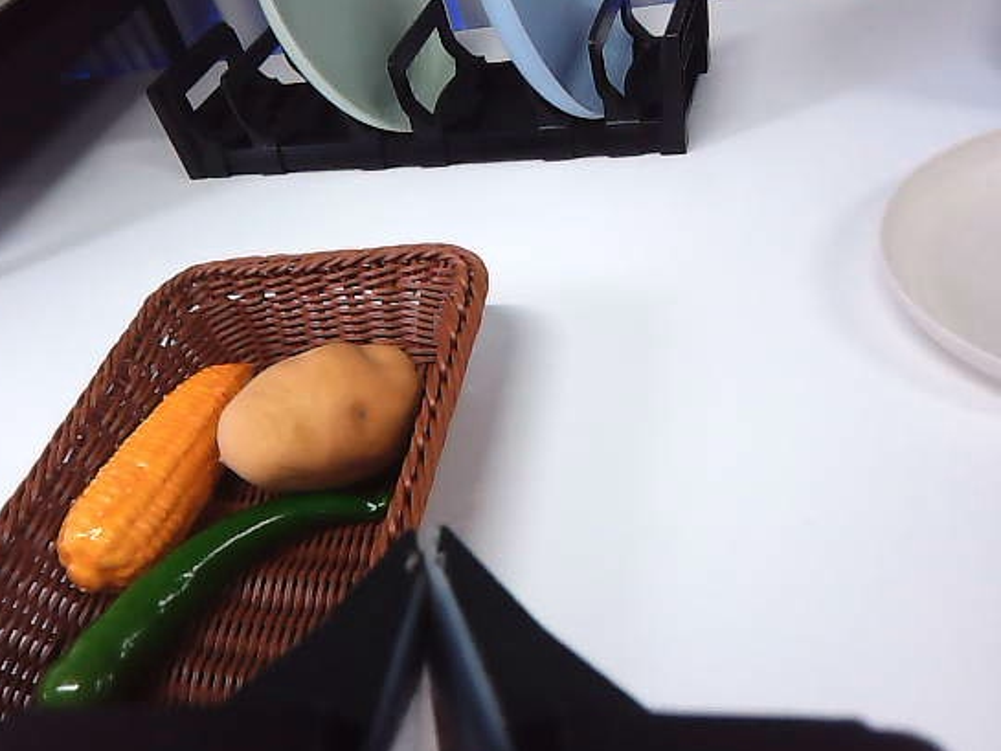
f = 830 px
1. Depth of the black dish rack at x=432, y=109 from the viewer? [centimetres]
63 cm.
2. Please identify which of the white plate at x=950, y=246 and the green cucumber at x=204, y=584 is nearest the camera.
The green cucumber is nearer the lens.
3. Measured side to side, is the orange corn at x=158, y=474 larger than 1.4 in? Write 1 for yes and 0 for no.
1
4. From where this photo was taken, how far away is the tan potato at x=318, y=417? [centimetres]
Roughly 34 cm.
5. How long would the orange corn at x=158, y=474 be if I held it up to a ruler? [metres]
Estimated 0.13 m.
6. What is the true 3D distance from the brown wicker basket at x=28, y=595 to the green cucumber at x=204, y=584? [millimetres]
That's roughly 82 mm.
